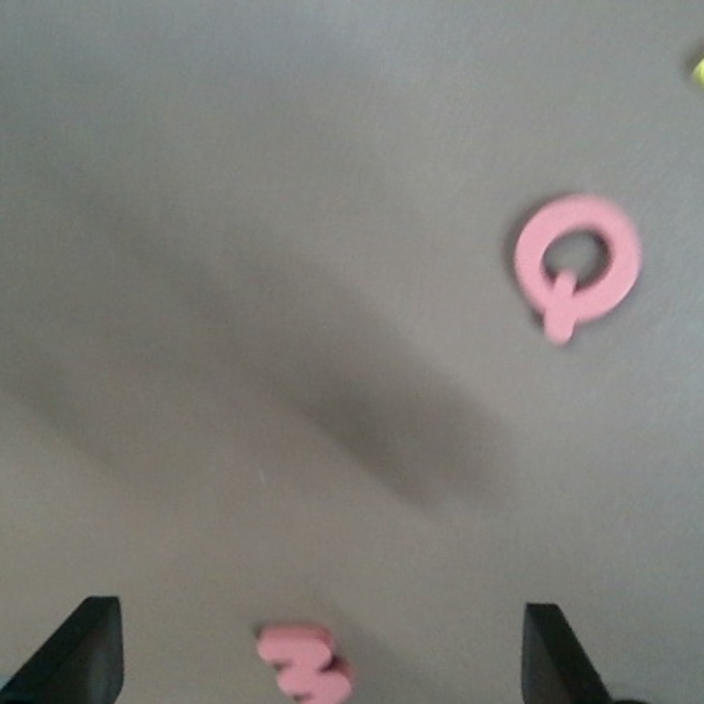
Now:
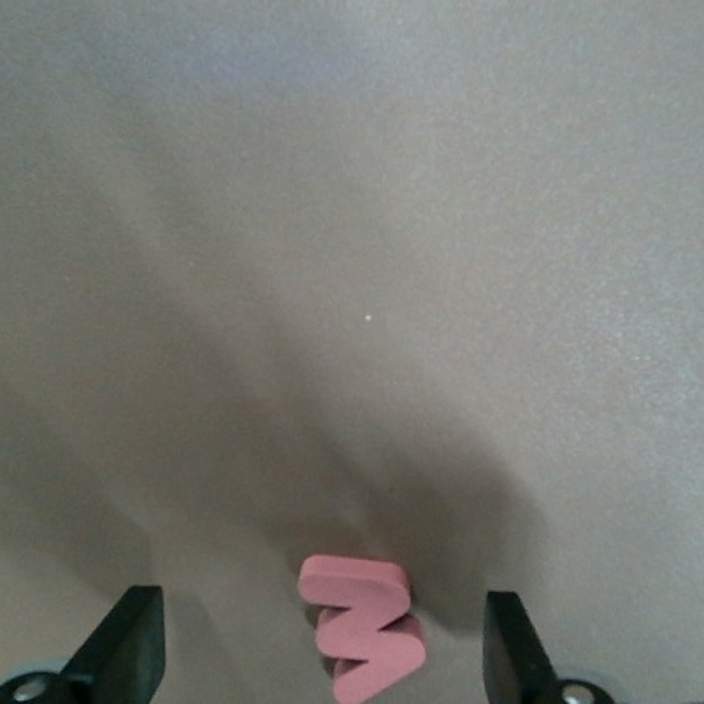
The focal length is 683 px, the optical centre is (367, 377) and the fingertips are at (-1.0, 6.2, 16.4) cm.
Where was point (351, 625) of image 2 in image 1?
[298, 674]
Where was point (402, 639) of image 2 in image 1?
[334, 678]
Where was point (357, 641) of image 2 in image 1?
[304, 684]
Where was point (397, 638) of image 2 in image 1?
[330, 678]
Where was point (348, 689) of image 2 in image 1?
out of view
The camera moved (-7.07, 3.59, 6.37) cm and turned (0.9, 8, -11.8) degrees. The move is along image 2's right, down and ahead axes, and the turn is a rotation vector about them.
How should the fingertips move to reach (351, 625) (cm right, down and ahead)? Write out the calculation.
In image 1: (298, 674)
Lens distortion: small
With the camera's turn undone = (298, 674) rotated by (-0.9, -8, 11.8) degrees = (136, 665)
Shift in x = 136 - 351 = -215 px
Pixels from centre = 136 - 367 = -231 px
Depth = (focal length * move right - pixels from centre * move ahead) / shift = (683 * (-7.07) - (-231) * 6.37) / (-215) = (-4828.81 - (-1471.47)) / (-215) = -3357.34 / (-215) = 15.6 cm
Right of the camera = (x - centre x) * depth / focal length = (351 - 367) * 15.6 / 683 = -0.4 cm
Down from the camera = (y - centre y) * depth / focal length = (625 - 377) * 15.6 / 683 = 5.7 cm
From the fingertips = (right, down, depth) - fingertips = (-0.4, 5.7, 15.6) - (-1.0, 6.2, 16.4) = (0.6, -0.5, -0.8) cm
Between the fingers? yes
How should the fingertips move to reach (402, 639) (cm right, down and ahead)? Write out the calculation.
In image 1: (334, 678)
Lens distortion: small
With the camera's turn undone = (334, 678) rotated by (-0.9, -8, 11.8) degrees = (173, 674)
Shift in x = 173 - 402 = -229 px
Pixels from centre = 173 - 367 = -194 px
Depth = (focal length * move right - pixels from centre * move ahead) / shift = (683 * (-7.07) - (-194) * 6.37) / (-229) = (-4828.81 - (-1235.78)) / (-229) = -3593.03 / (-229) = 15.7 cm
Right of the camera = (x - centre x) * depth / focal length = (402 - 367) * 15.7 / 683 = 0.8 cm
Down from the camera = (y - centre y) * depth / focal length = (639 - 377) * 15.7 / 683 = 6.0 cm
From the fingertips = (right, down, depth) - fingertips = (0.8, 6.0, 15.7) - (-1.0, 6.2, 16.4) = (1.8, -0.2, -0.7) cm
Between the fingers? yes
